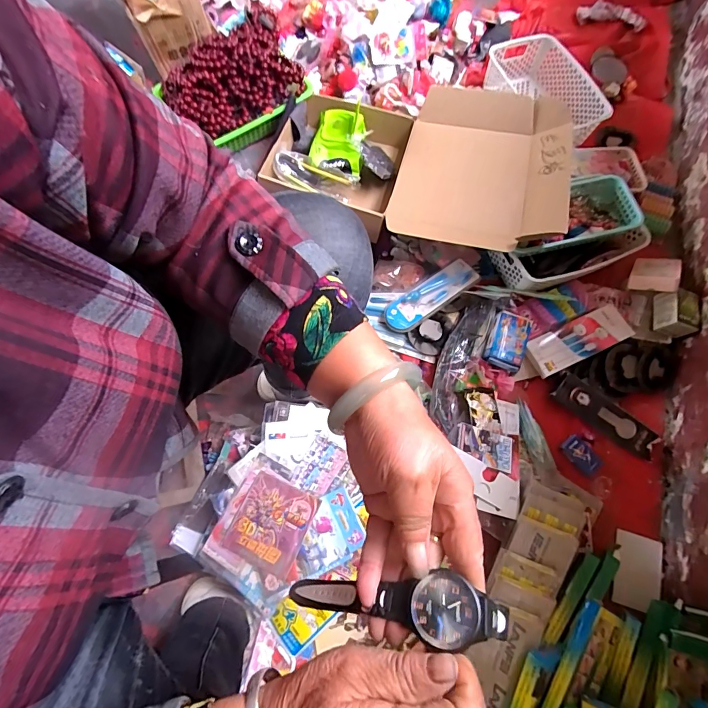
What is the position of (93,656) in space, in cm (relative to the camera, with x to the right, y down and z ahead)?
(-20.9, 24.3, 31.8)

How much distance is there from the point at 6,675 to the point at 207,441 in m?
0.562

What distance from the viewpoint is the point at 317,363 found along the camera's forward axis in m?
0.264

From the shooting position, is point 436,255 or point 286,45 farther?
point 286,45

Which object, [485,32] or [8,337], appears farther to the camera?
[485,32]

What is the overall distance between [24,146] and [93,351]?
0.324 ft

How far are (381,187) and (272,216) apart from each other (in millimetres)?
701

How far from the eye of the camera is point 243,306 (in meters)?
0.276

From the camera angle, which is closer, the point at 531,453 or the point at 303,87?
the point at 531,453

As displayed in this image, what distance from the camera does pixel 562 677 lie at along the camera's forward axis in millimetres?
553

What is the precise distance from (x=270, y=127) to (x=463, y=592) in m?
1.040

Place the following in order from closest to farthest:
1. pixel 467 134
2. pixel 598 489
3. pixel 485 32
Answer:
pixel 598 489 < pixel 467 134 < pixel 485 32

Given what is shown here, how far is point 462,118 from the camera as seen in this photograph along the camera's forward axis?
90.4cm

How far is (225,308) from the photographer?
28.4 centimetres

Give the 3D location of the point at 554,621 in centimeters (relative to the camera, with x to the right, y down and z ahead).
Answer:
(30.8, 41.1, 60.7)

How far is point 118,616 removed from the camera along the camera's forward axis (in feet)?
1.162

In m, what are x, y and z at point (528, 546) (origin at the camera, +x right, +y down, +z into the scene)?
(0.272, 0.299, 0.616)

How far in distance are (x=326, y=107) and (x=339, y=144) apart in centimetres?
16.0

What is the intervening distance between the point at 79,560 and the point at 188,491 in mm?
489

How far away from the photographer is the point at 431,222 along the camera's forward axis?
797mm

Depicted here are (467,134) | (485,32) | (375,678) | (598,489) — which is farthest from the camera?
(485,32)

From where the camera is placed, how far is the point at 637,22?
3.533 feet

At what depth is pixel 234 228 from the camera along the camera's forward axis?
0.273m
